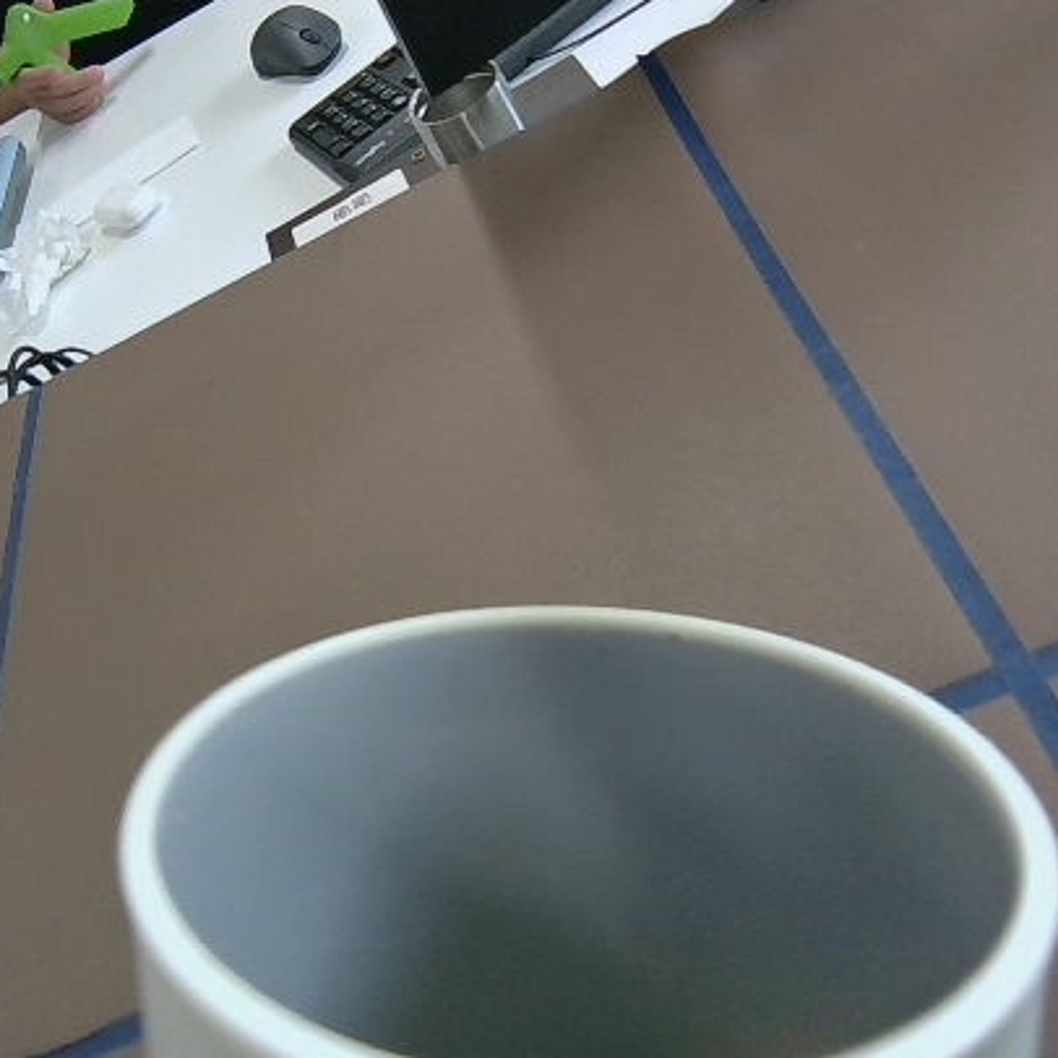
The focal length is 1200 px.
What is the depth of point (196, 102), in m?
1.132
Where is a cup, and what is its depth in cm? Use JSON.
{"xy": [514, 829], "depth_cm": 15.0}
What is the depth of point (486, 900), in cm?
15.1
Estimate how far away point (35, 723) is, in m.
0.536
